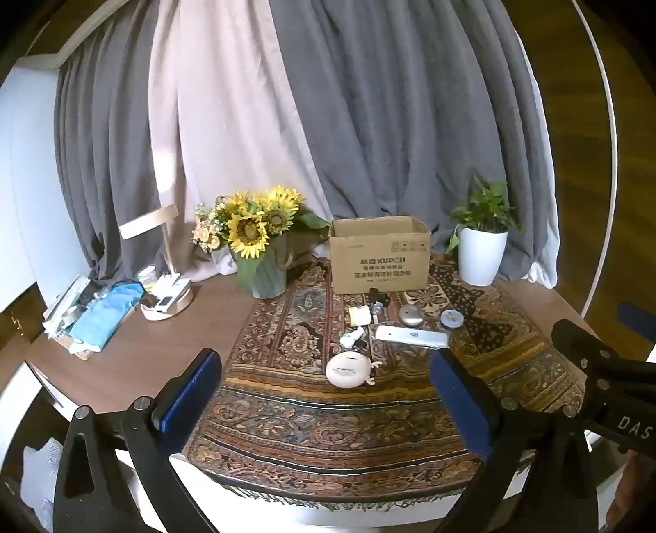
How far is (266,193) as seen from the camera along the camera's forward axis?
664 millimetres

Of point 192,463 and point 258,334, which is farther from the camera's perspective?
point 258,334

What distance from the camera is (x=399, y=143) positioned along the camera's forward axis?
0.577 m

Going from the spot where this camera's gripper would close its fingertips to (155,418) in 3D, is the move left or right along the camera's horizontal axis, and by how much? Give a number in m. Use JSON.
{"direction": "left", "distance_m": 0.052}

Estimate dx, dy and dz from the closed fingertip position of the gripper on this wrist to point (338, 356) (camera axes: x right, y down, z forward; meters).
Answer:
(0.022, 0.092, 0.264)

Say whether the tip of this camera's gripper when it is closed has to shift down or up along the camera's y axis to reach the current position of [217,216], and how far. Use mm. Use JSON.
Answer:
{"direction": "up", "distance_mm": 167}

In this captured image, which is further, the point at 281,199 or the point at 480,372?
the point at 281,199

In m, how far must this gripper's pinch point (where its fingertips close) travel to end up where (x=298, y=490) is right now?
0.245

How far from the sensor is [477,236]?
1.668 ft

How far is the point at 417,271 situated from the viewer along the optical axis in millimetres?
560

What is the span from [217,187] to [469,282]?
0.734 m

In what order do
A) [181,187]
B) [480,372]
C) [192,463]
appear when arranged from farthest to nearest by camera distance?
[181,187], [480,372], [192,463]

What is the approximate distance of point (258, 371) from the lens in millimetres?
415

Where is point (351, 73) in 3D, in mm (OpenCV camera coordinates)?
(66, -506, 467)

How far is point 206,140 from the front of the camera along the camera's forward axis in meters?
0.562

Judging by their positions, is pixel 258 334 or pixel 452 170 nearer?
pixel 258 334

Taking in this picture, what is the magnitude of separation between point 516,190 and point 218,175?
798 mm

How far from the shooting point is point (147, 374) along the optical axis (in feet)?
1.348

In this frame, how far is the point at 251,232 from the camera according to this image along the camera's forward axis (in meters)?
0.488

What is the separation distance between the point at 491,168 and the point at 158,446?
733 millimetres

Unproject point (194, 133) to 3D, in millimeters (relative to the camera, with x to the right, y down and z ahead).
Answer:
(-365, -406, 550)

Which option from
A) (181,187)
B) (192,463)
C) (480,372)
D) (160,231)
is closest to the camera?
(192,463)

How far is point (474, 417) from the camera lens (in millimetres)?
63

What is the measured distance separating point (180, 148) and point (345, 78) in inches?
20.36

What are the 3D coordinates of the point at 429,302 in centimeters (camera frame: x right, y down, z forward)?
(24.1, 5.6, 54.1)

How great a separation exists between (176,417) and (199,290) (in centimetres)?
73.3

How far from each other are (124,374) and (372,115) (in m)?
0.856
